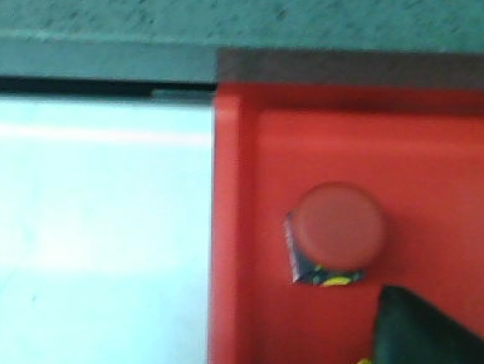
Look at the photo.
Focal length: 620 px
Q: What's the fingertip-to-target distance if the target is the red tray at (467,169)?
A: 26.4 centimetres
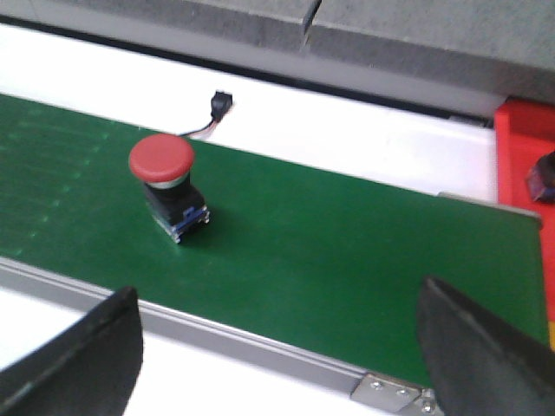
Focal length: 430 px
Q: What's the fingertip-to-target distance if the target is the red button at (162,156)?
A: 17.0 centimetres
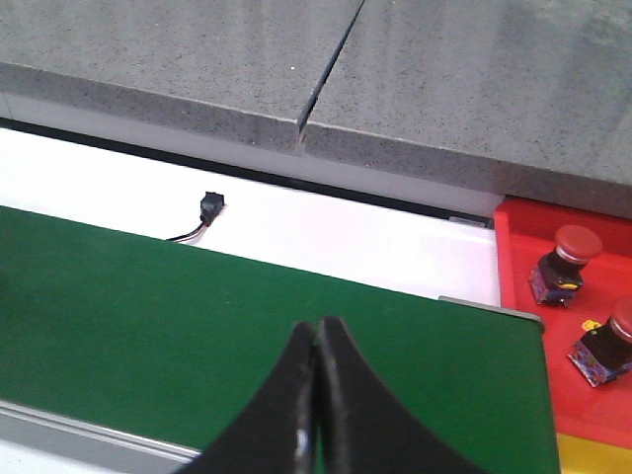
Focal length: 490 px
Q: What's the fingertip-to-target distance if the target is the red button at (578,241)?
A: 37.2 centimetres
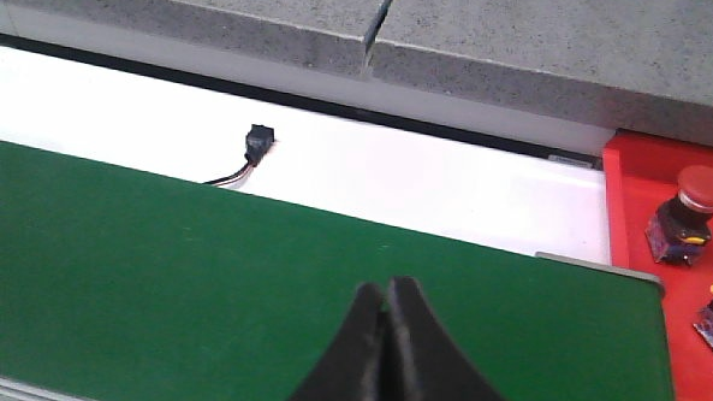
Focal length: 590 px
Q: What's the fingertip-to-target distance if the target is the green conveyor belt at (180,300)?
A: 24.5 centimetres
